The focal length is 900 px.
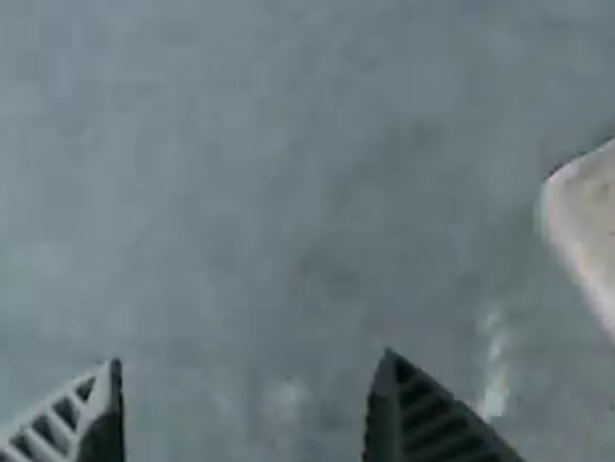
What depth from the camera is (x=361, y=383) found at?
0.912 ft

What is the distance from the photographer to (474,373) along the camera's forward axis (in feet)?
0.956

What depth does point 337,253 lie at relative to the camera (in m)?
0.275

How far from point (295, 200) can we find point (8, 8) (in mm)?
104

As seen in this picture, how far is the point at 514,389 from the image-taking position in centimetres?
29.7

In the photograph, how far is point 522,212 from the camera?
0.973ft

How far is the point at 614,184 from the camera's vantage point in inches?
11.80

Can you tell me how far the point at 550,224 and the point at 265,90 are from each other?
10.0cm

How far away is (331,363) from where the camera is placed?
274 mm

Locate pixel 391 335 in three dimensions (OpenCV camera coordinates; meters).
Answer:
(0.025, 0.032, 0.281)

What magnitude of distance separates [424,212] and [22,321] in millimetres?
125

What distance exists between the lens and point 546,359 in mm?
300

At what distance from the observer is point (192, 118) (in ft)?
0.914

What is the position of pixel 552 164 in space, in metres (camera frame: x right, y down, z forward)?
(0.078, -0.021, 0.307)

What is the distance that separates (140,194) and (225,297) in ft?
0.131

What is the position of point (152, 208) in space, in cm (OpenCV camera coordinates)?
(-4.6, -0.7, 26.3)
